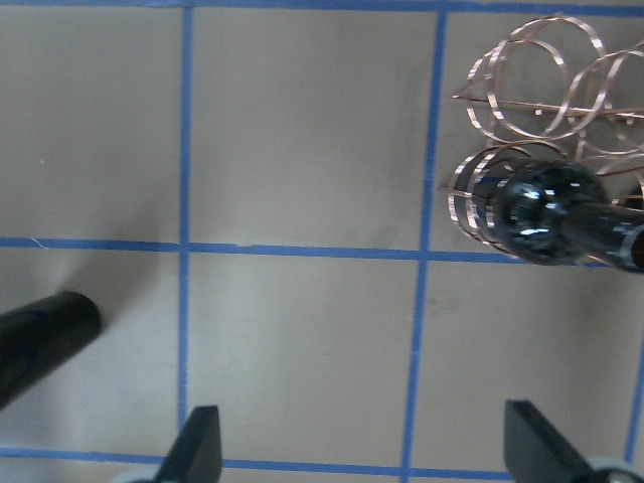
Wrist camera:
the surface at column 478, row 156 to the surface at column 339, row 407 straight line: 29 cm.
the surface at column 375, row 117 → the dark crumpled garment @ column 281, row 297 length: Dark crumpled garment not visible.
pixel of the bottle: column 548, row 211
viewer distance to the surface at column 294, row 188: 46 cm.
